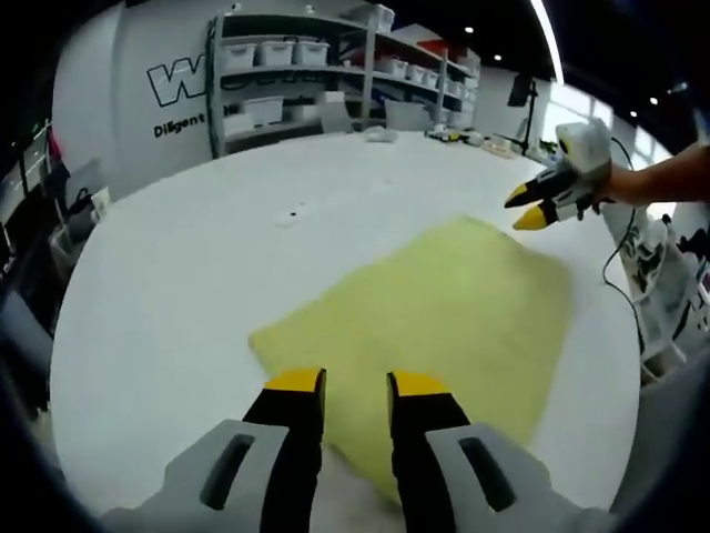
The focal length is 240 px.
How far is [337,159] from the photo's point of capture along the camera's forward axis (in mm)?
599

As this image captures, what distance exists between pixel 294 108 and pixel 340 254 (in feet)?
7.754

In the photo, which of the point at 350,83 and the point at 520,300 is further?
the point at 350,83

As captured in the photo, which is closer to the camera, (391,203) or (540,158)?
(391,203)

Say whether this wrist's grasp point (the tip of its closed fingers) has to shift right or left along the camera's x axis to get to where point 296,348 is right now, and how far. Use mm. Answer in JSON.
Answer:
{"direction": "left", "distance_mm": 47}

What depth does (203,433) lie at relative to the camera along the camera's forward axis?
0.110 m

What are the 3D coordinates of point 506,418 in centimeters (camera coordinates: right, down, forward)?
(11.5, 11.9, 13.0)

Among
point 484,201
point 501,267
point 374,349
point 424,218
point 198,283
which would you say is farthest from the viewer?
point 484,201

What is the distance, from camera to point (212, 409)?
127 mm

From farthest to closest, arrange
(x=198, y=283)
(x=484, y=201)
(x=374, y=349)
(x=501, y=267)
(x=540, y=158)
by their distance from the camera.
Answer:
(x=540, y=158) > (x=484, y=201) > (x=501, y=267) > (x=198, y=283) > (x=374, y=349)

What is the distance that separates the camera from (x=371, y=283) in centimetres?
23.6

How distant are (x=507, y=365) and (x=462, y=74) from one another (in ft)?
16.514

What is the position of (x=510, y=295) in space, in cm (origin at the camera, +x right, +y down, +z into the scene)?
(17.5, 3.4, 23.1)

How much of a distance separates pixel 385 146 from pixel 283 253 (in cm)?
69.1

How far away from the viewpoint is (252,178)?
1.567 ft

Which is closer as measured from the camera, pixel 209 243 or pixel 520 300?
pixel 520 300

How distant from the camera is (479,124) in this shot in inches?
157.60

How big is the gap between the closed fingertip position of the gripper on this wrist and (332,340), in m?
0.062

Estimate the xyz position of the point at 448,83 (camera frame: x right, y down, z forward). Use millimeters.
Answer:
(1449, -2959, 2779)

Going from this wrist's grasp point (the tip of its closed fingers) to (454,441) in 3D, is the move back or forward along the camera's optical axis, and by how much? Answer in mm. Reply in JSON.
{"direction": "back", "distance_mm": 73}

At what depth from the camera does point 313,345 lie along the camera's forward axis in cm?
17.7

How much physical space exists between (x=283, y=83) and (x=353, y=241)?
261.5 centimetres

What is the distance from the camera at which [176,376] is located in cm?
13.8

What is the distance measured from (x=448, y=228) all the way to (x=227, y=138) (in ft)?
5.945

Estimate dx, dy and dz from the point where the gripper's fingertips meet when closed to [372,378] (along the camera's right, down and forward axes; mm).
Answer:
(12, 31, 34)

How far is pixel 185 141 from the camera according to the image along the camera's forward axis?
1.536m

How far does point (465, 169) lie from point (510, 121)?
4.837 meters
